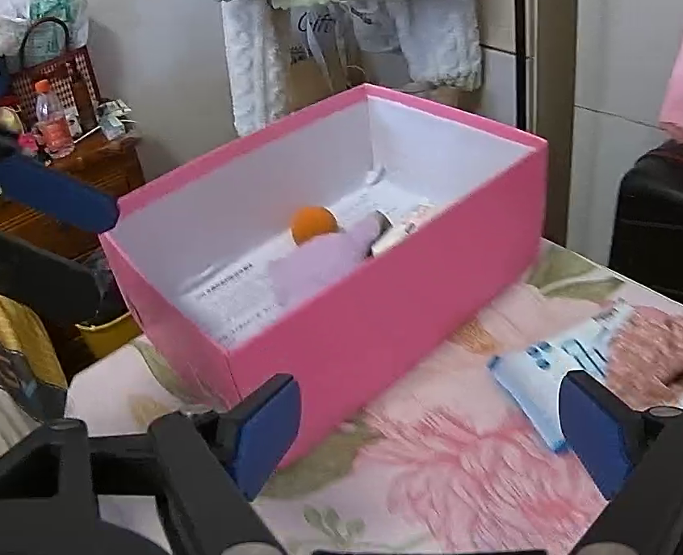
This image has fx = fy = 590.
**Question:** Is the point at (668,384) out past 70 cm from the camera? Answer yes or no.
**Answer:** No

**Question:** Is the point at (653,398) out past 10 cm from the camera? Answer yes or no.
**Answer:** Yes

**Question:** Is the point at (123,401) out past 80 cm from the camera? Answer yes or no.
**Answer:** No

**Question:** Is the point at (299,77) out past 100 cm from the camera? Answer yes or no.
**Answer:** Yes

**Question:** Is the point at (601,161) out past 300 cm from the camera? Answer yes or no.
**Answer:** No

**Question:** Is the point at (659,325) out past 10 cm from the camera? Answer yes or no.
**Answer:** Yes

